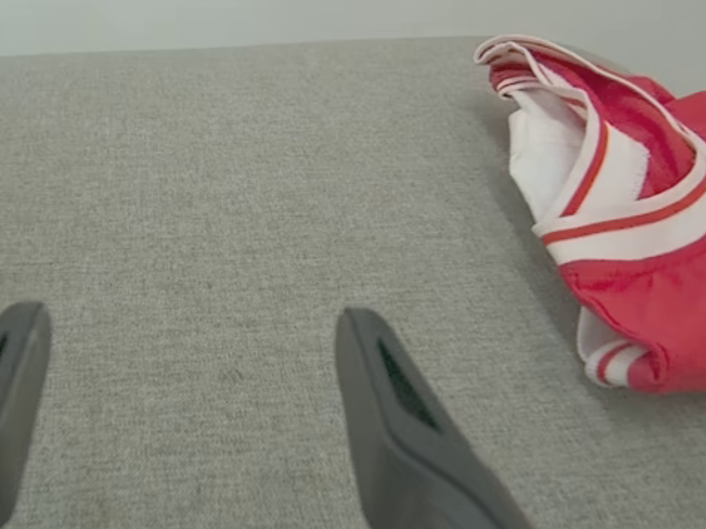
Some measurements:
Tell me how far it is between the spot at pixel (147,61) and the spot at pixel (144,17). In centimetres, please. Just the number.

29

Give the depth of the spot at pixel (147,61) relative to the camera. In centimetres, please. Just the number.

38

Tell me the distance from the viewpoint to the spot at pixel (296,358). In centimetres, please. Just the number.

21

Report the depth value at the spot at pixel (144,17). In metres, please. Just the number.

0.63

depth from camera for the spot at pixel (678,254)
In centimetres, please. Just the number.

24

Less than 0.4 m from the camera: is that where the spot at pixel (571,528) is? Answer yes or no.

Yes

